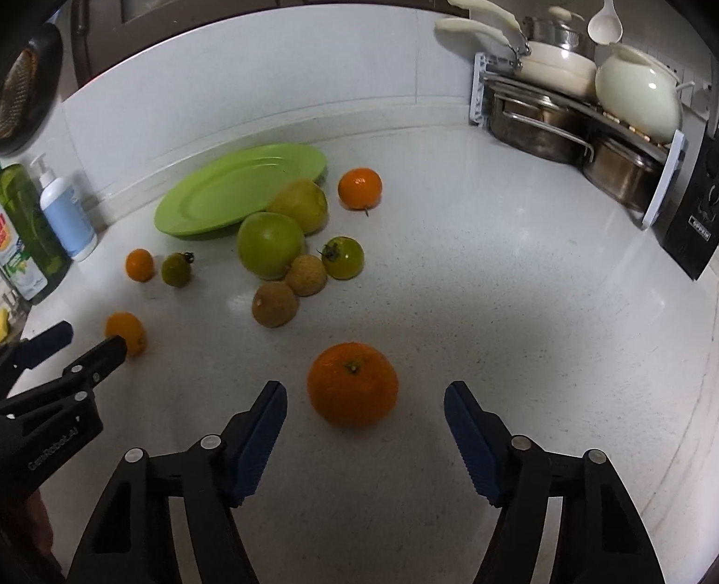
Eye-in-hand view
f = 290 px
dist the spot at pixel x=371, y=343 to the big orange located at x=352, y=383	5.3 cm.
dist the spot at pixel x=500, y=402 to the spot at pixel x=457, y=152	36.9 cm.
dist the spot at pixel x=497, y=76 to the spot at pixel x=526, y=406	52.9 cm.
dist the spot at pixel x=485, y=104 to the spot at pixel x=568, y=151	19.1 cm.
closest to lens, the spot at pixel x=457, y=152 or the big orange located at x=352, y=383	The big orange located at x=352, y=383.
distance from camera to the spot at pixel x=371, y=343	16.7 cm.
